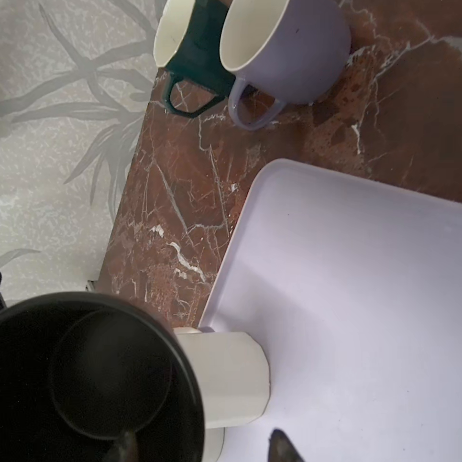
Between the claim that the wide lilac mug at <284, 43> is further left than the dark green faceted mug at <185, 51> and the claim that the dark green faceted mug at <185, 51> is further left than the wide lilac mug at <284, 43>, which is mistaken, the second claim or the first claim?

The first claim

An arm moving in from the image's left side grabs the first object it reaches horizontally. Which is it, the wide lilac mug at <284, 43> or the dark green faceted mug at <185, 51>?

The dark green faceted mug

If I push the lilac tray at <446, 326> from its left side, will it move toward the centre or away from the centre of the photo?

Away from the centre

